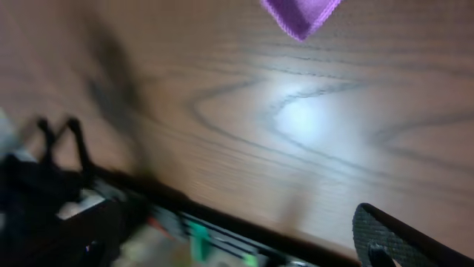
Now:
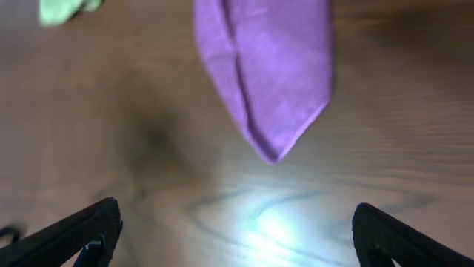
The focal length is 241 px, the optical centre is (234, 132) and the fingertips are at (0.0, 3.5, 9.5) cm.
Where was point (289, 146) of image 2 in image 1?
[325, 12]
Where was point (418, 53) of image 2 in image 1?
out of view
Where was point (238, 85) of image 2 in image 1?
out of view
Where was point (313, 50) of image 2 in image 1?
out of view
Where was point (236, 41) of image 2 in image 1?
out of view
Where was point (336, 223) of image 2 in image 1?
[390, 127]
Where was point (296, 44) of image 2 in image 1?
out of view
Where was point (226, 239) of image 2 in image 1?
[234, 138]
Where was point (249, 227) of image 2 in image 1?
[265, 126]
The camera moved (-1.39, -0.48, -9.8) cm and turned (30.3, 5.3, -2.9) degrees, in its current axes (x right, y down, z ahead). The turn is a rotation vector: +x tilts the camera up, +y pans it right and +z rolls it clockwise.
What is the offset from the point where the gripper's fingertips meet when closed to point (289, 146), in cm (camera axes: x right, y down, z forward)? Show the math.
Match in image 1: (325, 12)
Lens distortion: small
Without the rotation = (325, 12) rotated by (-30.3, -5.3, 2.9) degrees = (295, 153)
Disparity in y = 153 - 146 = 7 px, too small to triangulate
Depth by eye: about 28.2 cm
Right of the camera = (x - centre x) * depth / focal length = (289 - 234) * 28.2 / 241 = 6.4 cm
Down from the camera = (y - centre y) * depth / focal length = (146 - 132) * 28.2 / 241 = 1.6 cm
Offset = (right, down, depth) - fingertips = (6.4, 1.6, 28.2) - (0.0, 3.5, 9.5) = (6.4, -1.9, 18.7) cm
If I closed now, would that point be between the fingertips? no
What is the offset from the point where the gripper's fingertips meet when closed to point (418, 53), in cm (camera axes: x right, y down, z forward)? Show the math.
Match in image 1: out of view, so can't triangulate
Depth by eye: about 23.5 cm
Right of the camera: about 18.1 cm
Down from the camera: about -7.8 cm
Offset = (right, down, depth) - fingertips = (18.1, -7.8, 23.5) - (0.0, 3.5, 9.5) = (18.1, -11.3, 14.0) cm
If I closed now, would that point be between the fingertips? no
